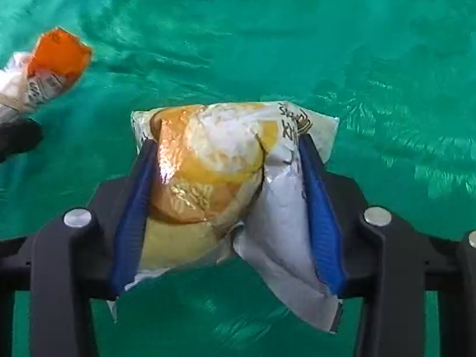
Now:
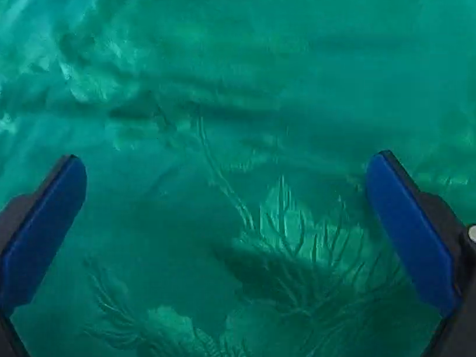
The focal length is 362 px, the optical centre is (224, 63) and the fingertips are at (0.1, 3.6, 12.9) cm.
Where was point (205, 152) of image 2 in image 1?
[159, 89]
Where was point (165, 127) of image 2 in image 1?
[139, 75]
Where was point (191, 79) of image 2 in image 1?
[160, 50]
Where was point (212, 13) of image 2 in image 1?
[182, 11]
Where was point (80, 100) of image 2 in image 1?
[92, 61]
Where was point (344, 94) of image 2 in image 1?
[251, 63]
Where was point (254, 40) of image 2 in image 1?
[204, 28]
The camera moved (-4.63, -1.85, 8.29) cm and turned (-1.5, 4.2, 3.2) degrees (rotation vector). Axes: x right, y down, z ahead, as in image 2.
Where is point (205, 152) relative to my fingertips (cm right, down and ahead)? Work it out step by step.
In image 1: (159, 89)
Lens distortion: small
Corrected for the turn = (159, 89) rotated by (1.5, -4.2, -3.2) degrees = (133, 84)
Disparity in x = 133 − 205 = -72 px
Pixels from centre = 133 − 224 = -91 px
Depth = (focal length × move right − pixels from centre × move ahead) ÷ disparity = (362 × (-4.63) − (-91) × 8.29) ÷ (-72) = (-1676.06 − (-754.39)) ÷ (-72) = -921.67 ÷ (-72) = 12.8 cm
Right of the camera = (x − centre x) × depth ÷ focal length = (205 − 224) × 12.8 ÷ 362 = -0.7 cm
Down from the camera = (y − centre y) × depth ÷ focal length = (152 − 63) × 12.8 ÷ 362 = 3.1 cm
Offset = (right, down, depth) − fingertips = (-0.7, 3.1, 12.8) − (0.1, 3.6, 12.9) = (-0.8, -0.5, -0.1) cm
Between the fingers? yes
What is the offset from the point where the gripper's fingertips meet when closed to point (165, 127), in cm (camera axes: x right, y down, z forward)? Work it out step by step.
In image 1: (139, 75)
Lens distortion: small
Corrected for the turn = (139, 75) rotated by (1.5, -4.2, -3.2) degrees = (111, 71)
Disparity in y = 71 − 127 = -56 px
Pixels from centre = 71 − 63 = 8 px
Depth = (focal length × move down − pixels from centre × move ahead) ÷ disparity = (362 × (-1.85) − 8 × 8.29) ÷ (-56) = (-669.7 − 66.32) ÷ (-56) = -736.02 ÷ (-56) = 13.1 cm
Right of the camera = (x − centre x) × depth ÷ focal length = (165 − 224) × 13.1 ÷ 362 = -2.1 cm
Down from the camera = (y − centre y) × depth ÷ focal length = (127 − 63) × 13.1 ÷ 362 = 2.3 cm
Offset = (right, down, depth) − fingertips = (-2.1, 2.3, 13.1) − (0.1, 3.6, 12.9) = (-2.2, -1.3, 0.2) cm
Between the fingers? maybe
